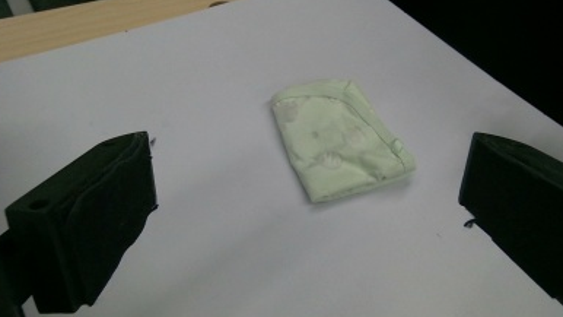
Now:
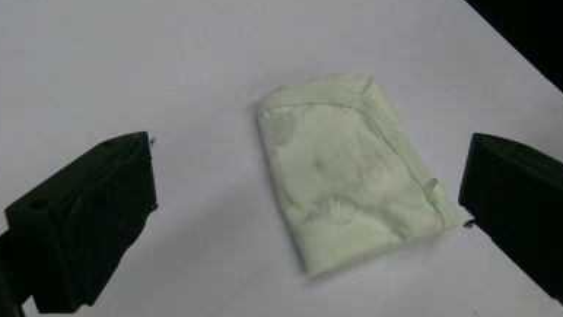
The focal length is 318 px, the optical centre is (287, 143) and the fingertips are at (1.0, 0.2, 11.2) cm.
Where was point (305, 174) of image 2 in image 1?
[306, 140]
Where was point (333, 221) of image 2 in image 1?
[327, 167]
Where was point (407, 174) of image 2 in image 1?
[377, 138]
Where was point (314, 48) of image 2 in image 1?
[309, 66]
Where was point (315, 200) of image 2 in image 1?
[314, 156]
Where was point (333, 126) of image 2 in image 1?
[324, 110]
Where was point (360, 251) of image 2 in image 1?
[347, 186]
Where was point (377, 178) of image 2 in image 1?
[356, 141]
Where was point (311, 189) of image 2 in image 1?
[311, 149]
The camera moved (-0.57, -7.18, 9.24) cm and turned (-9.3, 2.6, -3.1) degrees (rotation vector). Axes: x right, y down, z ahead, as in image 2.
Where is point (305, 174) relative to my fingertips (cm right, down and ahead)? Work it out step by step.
Same point in image 1: (306, 140)
Lens distortion: small
Without the rotation = (306, 140) rotated by (9.3, -2.6, 3.1) degrees = (293, 89)
Disparity in y = 89 - 174 = -85 px
Pixels from centre = 89 - 143 = -54 px
Depth = (focal length × move down - pixels from centre × move ahead) / disparity = (318 × (-7.18) - (-54) × 9.24) / (-85) = (-2283.24 - (-498.96)) / (-85) = -1784.28 / (-85) = 21.0 cm
Right of the camera = (x - centre x) × depth / focal length = (305 - 287) × 21.0 / 318 = 1.2 cm
Down from the camera = (y - centre y) × depth / focal length = (174 - 143) × 21.0 / 318 = 2.0 cm
From the fingertips = (right, down, depth) - fingertips = (1.2, 2.0, 21.0) - (1.0, 0.2, 11.2) = (0.2, 1.8, 9.8) cm
Between the fingers? no
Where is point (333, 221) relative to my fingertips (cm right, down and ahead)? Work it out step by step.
Same point in image 1: (327, 167)
Lens distortion: small
Without the rotation = (327, 167) rotated by (9.3, -2.6, 3.1) degrees = (312, 117)
Disparity in y = 117 - 221 = -104 px
Pixels from centre = 117 - 143 = -26 px
Depth = (focal length × move down - pixels from centre × move ahead) / disparity = (318 × (-7.18) - (-26) × 9.24) / (-104) = (-2283.24 - (-240.24)) / (-104) = -2043 / (-104) = 19.6 cm
Right of the camera = (x - centre x) × depth / focal length = (333 - 287) × 19.6 / 318 = 2.8 cm
Down from the camera = (y - centre y) × depth / focal length = (221 - 143) × 19.6 / 318 = 4.8 cm
From the fingertips = (right, down, depth) - fingertips = (2.8, 4.8, 19.6) - (1.0, 0.2, 11.2) = (1.8, 4.6, 8.4) cm
Between the fingers? no
